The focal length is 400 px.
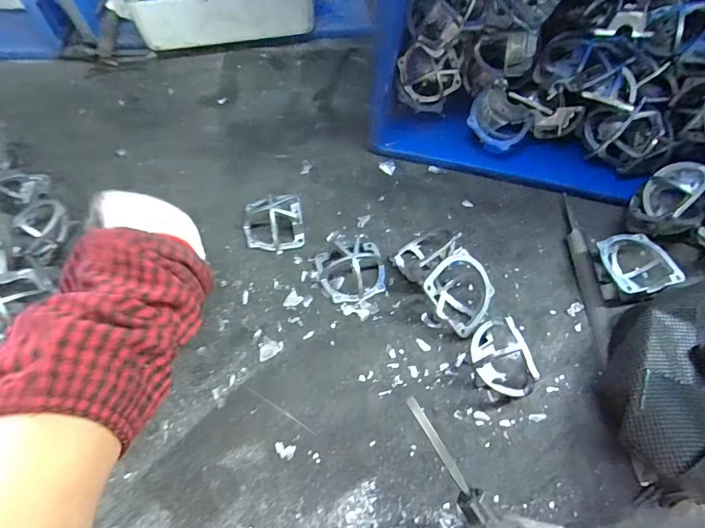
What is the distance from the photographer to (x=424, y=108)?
585 millimetres

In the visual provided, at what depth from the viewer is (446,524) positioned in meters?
0.392

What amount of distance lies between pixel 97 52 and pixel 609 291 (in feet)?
2.711

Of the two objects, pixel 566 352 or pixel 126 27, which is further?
pixel 126 27

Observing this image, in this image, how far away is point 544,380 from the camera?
458 mm

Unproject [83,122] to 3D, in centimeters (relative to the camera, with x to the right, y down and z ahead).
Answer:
(-40.4, -21.4, 60.3)

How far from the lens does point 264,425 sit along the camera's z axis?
42.7cm

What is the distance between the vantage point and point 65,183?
1.797 feet

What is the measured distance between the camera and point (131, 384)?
0.259 m

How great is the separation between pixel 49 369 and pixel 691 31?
2.466 ft

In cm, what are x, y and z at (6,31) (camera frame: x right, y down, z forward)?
(-57.1, -38.5, 66.0)

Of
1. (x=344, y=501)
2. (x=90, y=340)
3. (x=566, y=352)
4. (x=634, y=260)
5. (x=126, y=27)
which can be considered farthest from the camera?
(x=126, y=27)

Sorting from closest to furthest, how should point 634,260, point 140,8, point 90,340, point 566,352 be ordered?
point 90,340
point 566,352
point 634,260
point 140,8

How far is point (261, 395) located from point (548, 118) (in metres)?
0.524

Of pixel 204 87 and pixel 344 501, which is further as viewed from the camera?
pixel 204 87

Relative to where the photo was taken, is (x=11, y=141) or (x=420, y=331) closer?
(x=420, y=331)

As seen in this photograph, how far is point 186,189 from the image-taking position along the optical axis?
1.837 feet

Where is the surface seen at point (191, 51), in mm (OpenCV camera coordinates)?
(-273, -362, 680)

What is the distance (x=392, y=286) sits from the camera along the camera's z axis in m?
0.503

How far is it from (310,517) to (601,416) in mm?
324

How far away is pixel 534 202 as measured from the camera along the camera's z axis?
571 millimetres

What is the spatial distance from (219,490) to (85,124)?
55.1 cm

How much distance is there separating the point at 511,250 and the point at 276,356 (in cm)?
33.5
